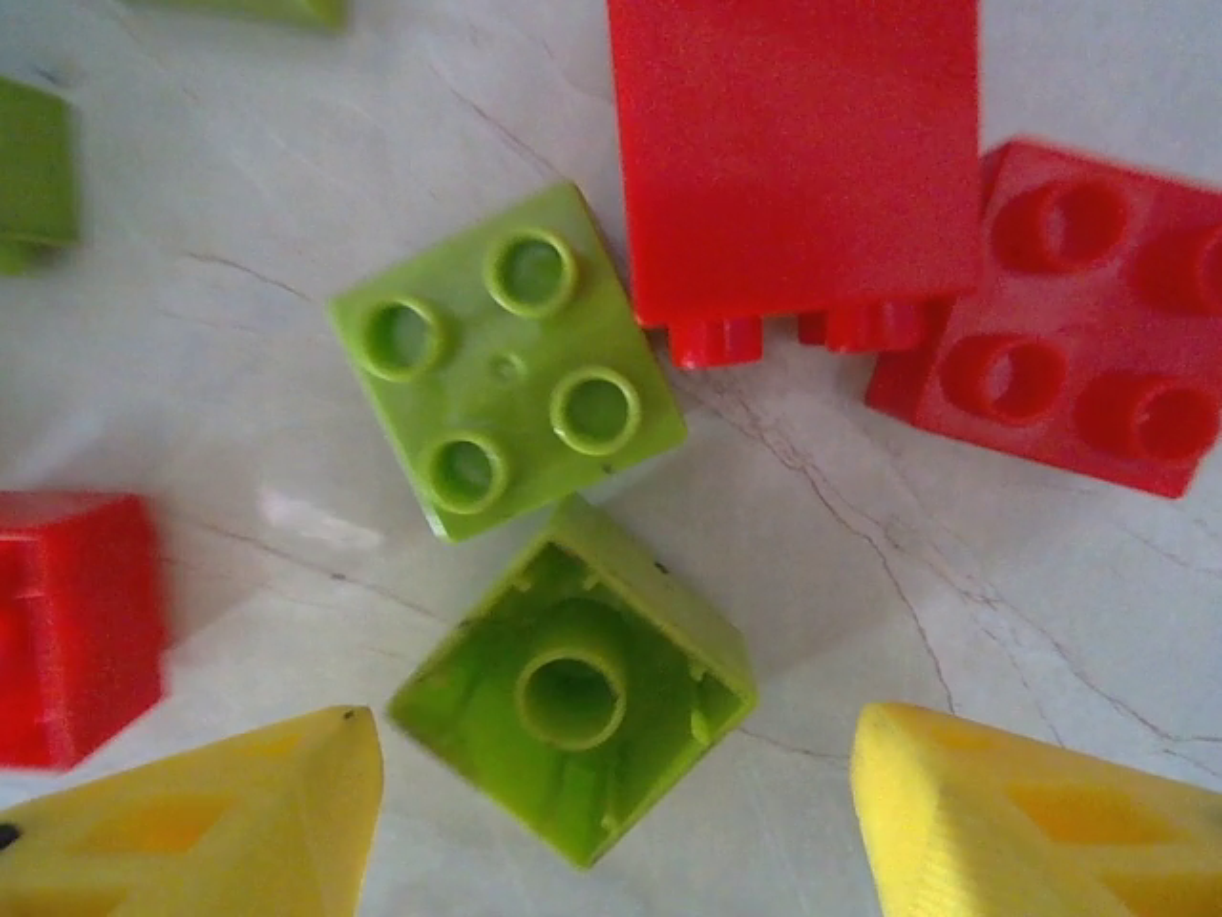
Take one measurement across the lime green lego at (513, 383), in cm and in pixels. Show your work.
Physical span ≈ 3.1 cm
Opposite edges: (448, 240), (564, 496)
Span in pixels = √((564 - 448)² + (496 - 240)²) = 281 px
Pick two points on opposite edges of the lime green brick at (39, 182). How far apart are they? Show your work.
Physical span ≈ 2.0 cm
Opposite edges: (39, 90), (39, 251)
Span in pixels = 251 - 90 = 161 px
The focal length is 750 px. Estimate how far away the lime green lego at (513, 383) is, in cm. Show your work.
Depth = focal length × physical span / span in pixels = 750 × 3.1 / 281 = 8.3 cm
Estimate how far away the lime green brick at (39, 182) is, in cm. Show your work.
Depth = focal length × physical span / span in pixels = 750 × 2.0 / 161 = 9.3 cm
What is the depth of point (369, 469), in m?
0.106
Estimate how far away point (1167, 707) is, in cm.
10.3
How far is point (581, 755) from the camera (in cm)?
10.0
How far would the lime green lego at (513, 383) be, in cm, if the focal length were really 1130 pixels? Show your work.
Depth = focal length × physical span / span in pixels = 1130 × 3.1 / 281 = 12.5 cm
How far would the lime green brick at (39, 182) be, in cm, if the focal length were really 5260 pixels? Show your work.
Depth = focal length × physical span / span in pixels = 5260 × 2.0 / 161 = 65.3 cm
